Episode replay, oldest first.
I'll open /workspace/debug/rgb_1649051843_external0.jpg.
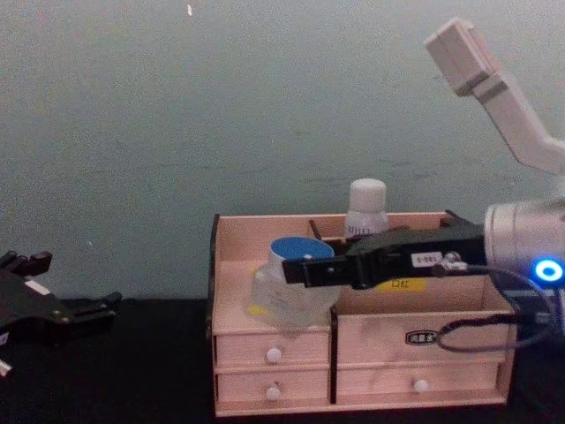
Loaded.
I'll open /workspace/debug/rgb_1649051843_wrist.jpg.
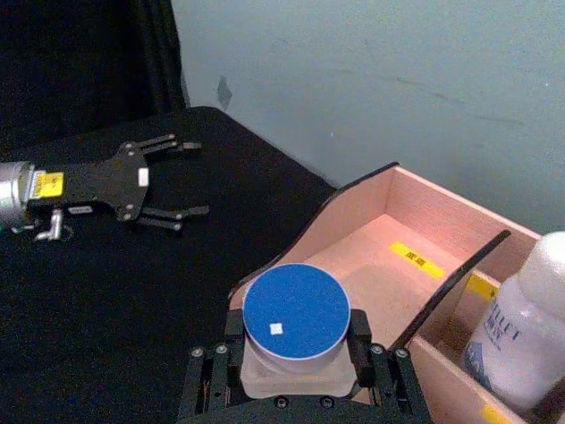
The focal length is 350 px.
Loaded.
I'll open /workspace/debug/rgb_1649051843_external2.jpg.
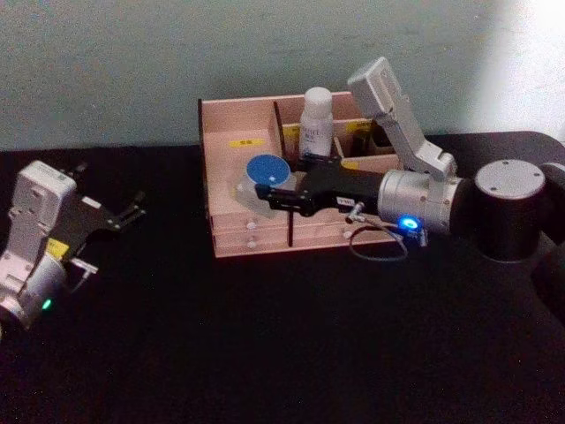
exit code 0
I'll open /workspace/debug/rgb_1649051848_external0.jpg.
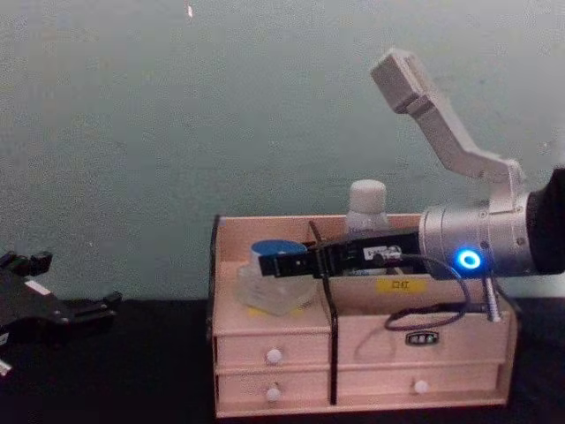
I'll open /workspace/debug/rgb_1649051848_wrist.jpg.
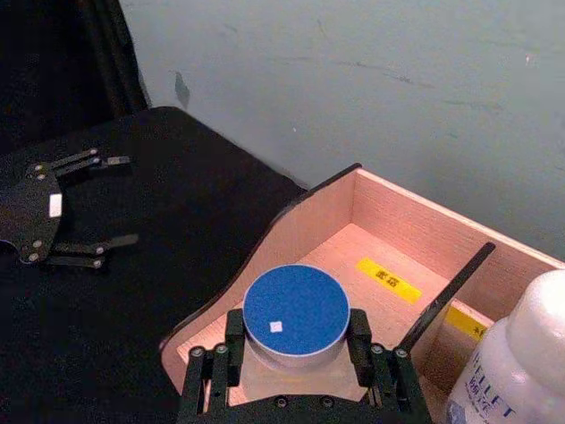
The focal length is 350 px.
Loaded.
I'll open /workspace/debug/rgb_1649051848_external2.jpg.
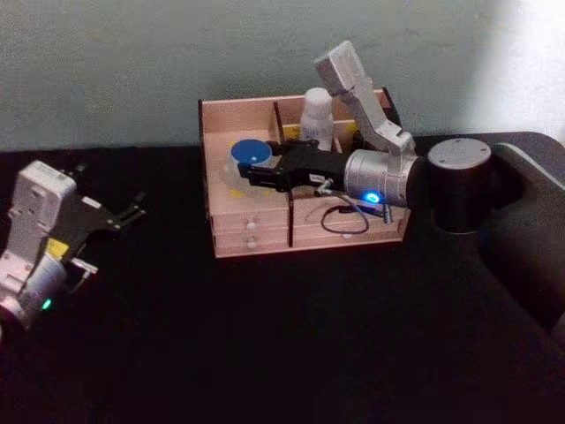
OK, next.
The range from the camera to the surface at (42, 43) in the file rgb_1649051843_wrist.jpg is 697 mm.
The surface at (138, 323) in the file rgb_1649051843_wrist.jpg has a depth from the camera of 353 mm.
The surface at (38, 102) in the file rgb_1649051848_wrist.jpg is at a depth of 723 mm.
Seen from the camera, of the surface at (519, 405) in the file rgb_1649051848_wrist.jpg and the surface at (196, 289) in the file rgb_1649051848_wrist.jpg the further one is the surface at (196, 289) in the file rgb_1649051848_wrist.jpg.
